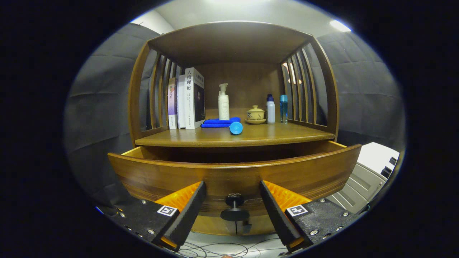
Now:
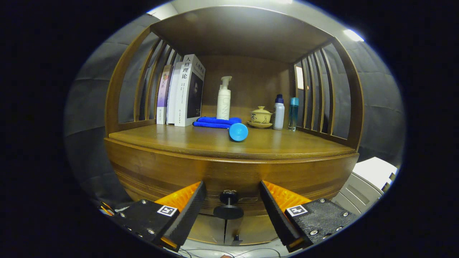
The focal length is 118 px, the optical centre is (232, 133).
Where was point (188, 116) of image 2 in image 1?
[196, 120]
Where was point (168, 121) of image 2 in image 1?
[180, 125]
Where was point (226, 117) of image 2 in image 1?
[227, 118]
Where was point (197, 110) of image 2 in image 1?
[202, 114]
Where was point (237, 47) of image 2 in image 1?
[228, 56]
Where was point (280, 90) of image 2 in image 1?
[271, 88]
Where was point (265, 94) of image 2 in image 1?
[259, 94]
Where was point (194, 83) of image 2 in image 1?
[197, 92]
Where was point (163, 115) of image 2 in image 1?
[174, 121]
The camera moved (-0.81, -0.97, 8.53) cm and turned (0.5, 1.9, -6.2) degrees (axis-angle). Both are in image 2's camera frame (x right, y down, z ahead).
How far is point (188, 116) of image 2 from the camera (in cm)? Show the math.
Same point in image 1: (196, 120)
Lens distortion: small
Without the rotation = (196, 120) rotated by (-0.5, -1.9, 6.2) degrees = (193, 117)
Parallax in x = 193 - 188 = 5 px, too small to triangulate
Depth: about 34.8 cm
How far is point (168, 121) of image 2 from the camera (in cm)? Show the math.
Same point in image 1: (180, 125)
Lens distortion: too large to triangulate
Depth: about 33.3 cm
